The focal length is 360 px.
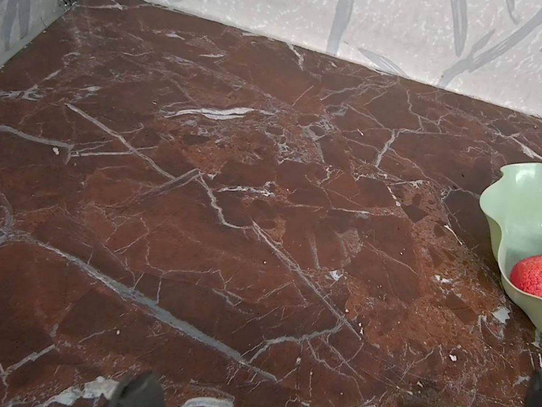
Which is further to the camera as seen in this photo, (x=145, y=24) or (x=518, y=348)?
(x=145, y=24)

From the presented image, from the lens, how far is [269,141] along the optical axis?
1.411 ft

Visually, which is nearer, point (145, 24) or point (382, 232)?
point (382, 232)

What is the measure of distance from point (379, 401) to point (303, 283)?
10.8cm

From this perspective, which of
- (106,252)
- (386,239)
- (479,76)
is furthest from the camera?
(479,76)

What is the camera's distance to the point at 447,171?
0.44 metres

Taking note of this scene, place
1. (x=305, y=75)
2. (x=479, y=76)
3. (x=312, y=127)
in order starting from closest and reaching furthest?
1. (x=312, y=127)
2. (x=305, y=75)
3. (x=479, y=76)

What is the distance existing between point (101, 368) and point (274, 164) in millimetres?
226

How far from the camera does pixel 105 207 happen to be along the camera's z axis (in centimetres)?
35.5

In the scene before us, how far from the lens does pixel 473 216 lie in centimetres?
40.4

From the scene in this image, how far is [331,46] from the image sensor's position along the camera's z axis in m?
0.59

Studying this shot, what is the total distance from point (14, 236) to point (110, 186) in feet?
0.25

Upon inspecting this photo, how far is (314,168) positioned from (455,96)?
0.32 metres

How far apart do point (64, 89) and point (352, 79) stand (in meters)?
0.35

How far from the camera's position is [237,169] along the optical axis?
39.9cm

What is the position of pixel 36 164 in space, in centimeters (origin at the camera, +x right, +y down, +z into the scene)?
(-20.2, -3.4, 37.2)

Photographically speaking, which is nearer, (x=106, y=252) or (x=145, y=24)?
(x=106, y=252)

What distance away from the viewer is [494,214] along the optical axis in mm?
343

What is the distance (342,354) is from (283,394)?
5.5 cm

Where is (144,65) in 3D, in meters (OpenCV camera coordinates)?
(-0.148, -0.158, 0.477)

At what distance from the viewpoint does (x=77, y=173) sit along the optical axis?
372 millimetres

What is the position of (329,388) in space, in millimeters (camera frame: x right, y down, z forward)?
(47, 132, 283)

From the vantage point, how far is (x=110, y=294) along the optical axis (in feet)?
1.02
